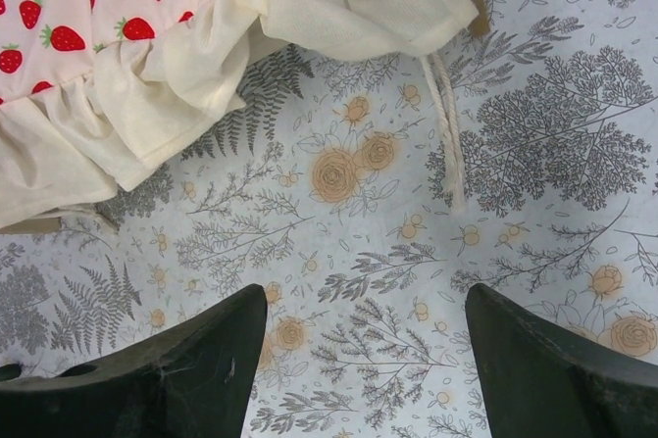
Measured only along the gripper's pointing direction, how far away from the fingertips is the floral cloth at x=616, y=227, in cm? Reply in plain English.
To be level with the floral cloth at x=616, y=227, the gripper must still advance 10.2cm.

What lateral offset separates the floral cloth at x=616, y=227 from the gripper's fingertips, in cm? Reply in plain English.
In the left-right direction, the floral cloth at x=616, y=227 is displaced from the claw by 16.4cm to the right.

